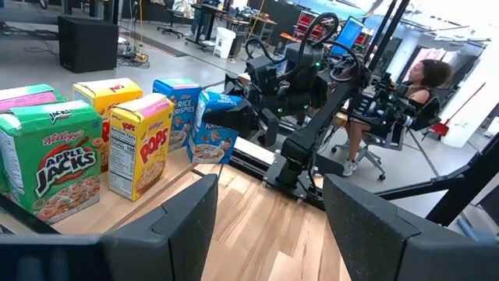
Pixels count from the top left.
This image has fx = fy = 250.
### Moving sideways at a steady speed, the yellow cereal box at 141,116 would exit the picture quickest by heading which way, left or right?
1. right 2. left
2.

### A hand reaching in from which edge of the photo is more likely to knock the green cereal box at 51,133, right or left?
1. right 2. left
2.

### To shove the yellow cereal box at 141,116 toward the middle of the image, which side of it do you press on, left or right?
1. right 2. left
2.

